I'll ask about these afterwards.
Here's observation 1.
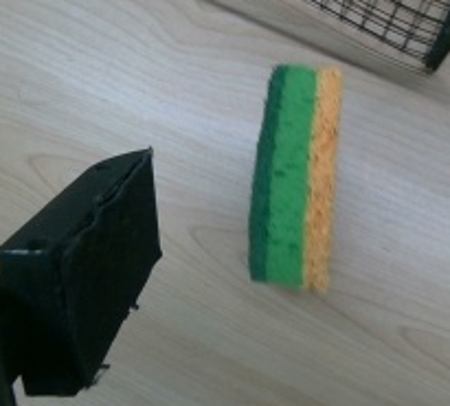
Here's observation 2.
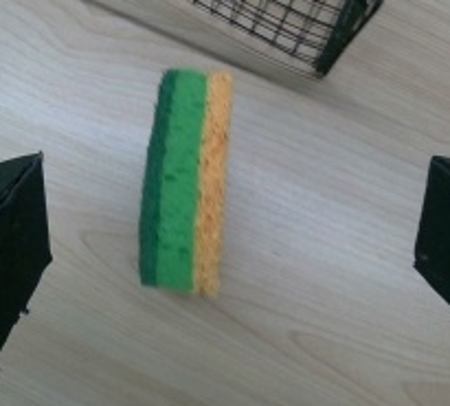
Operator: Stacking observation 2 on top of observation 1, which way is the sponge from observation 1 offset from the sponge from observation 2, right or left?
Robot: Right.
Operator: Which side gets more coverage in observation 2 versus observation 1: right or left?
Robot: Right.
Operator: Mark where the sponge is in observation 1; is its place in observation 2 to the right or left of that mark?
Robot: Left.
